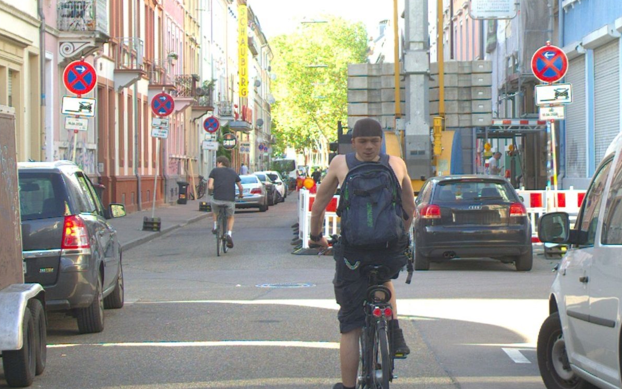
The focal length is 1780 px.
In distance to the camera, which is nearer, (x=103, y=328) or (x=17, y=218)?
(x=17, y=218)

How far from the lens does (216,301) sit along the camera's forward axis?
65.1 feet

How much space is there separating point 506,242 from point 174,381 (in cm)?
1376

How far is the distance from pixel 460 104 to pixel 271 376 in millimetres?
26749

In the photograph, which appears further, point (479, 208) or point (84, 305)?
point (479, 208)

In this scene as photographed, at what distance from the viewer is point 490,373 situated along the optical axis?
43.0 feet

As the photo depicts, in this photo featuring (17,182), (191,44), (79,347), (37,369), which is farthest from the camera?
(191,44)

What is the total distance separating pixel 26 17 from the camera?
3602 centimetres

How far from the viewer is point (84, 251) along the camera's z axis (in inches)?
631

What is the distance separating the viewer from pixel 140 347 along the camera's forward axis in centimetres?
1526

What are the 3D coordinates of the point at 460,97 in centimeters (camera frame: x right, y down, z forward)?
(329, -211, 3905)

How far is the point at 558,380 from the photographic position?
1167 centimetres

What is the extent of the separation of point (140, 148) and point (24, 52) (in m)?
21.0

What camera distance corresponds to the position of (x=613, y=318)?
9775 millimetres

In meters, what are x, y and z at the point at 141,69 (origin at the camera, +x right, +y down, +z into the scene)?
(-5.16, -3.77, 54.10)

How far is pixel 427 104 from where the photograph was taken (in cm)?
3727

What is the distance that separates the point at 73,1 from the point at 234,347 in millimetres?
28443

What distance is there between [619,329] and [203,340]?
21.0 ft

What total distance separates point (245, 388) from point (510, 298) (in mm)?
8279

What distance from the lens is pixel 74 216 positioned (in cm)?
1596

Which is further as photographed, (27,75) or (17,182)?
(27,75)

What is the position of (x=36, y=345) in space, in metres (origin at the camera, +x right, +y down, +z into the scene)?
(-1.88, 1.02, 12.19)

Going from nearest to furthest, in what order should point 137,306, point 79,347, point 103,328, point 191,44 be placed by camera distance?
point 79,347
point 103,328
point 137,306
point 191,44
